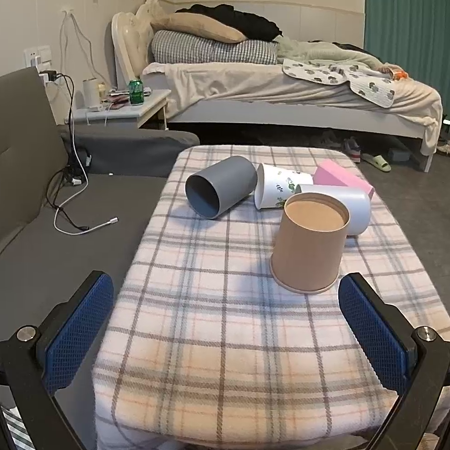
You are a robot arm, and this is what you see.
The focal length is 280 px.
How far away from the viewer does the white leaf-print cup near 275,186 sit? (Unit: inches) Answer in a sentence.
The depth of the white leaf-print cup near 275,186 is 15.9in.
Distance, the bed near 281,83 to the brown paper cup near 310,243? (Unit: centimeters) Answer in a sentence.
As the crow flies, the bed near 281,83 to the brown paper cup near 310,243 is 143.0cm.
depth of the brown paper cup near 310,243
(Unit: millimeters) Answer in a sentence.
The z-distance from the camera to the brown paper cup near 310,243 is 268mm.
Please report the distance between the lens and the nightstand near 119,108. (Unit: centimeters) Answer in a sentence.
The nightstand near 119,108 lies at roughly 115.3cm from the camera.
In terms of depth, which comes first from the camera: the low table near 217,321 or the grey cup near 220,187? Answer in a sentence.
Between the low table near 217,321 and the grey cup near 220,187, the one more in the foreground is the low table.
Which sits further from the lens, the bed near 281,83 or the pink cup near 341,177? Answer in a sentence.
Of the pink cup near 341,177 and the bed near 281,83, the camera is farther from the bed.
